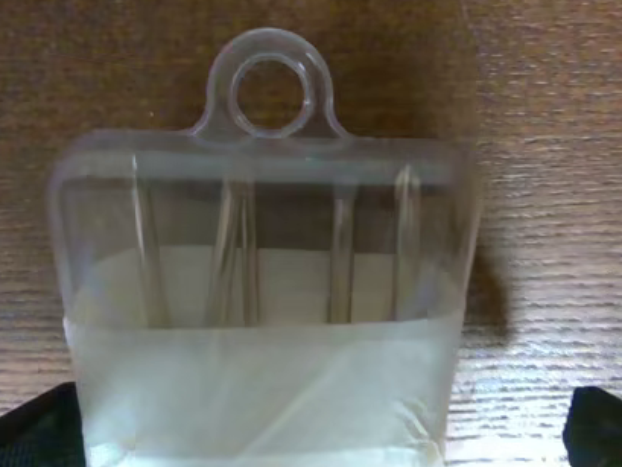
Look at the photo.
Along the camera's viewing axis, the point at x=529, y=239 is 107 mm out.
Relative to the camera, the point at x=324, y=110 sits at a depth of 102 mm.
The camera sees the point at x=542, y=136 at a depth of 102 mm.
